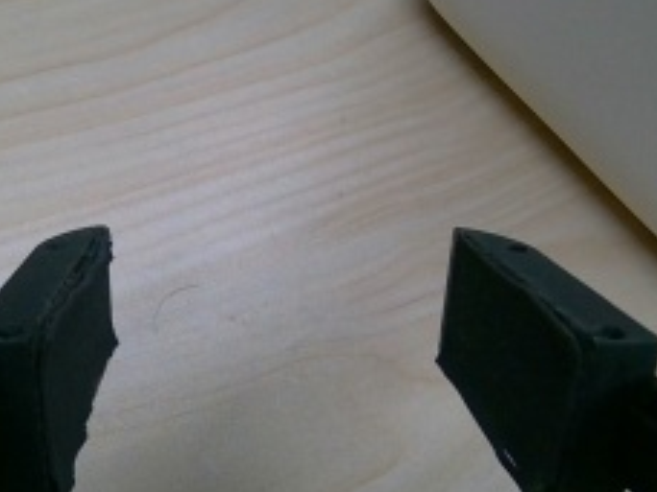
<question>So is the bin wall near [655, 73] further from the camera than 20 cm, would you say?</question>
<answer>nope</answer>
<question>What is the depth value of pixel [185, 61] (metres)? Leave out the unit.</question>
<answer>0.182</answer>
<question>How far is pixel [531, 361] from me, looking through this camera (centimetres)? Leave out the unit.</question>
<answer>8.3</answer>
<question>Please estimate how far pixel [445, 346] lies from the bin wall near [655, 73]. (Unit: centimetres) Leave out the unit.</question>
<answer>9.2</answer>
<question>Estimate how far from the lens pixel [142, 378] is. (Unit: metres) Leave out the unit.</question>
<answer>0.131</answer>
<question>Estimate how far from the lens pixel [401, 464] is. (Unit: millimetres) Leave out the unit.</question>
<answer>135</answer>
